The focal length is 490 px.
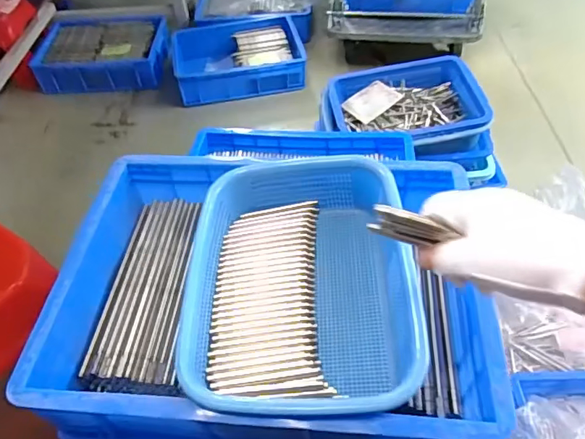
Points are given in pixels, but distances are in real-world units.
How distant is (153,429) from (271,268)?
0.189 metres

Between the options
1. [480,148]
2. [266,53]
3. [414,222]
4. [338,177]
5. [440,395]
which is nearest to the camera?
[414,222]

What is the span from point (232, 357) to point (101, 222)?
21.3 cm

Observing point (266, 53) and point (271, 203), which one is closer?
point (271, 203)

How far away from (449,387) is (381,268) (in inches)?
5.24

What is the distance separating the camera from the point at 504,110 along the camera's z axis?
4.641 feet

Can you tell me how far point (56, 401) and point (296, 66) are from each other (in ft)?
4.117

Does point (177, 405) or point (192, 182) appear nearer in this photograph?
point (177, 405)

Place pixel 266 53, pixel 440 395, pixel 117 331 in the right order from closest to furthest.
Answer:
pixel 440 395 → pixel 117 331 → pixel 266 53

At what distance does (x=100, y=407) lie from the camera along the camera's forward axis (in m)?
0.386

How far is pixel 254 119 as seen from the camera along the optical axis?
154.9cm

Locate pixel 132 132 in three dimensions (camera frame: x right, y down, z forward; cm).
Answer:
(-46.7, -25.3, 143.0)

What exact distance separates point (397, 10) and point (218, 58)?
584mm

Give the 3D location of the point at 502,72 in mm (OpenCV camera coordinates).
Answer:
(636, -447, 1494)

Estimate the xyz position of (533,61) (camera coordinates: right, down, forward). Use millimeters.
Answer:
(787, -513, 1607)

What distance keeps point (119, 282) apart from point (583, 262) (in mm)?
449

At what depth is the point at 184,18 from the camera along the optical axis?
5.514ft

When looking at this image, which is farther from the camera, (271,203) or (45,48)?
(45,48)

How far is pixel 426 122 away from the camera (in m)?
1.023

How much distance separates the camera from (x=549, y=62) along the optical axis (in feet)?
5.221

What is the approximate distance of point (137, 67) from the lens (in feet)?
5.075

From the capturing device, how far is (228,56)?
1.589m

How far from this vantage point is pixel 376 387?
0.440m
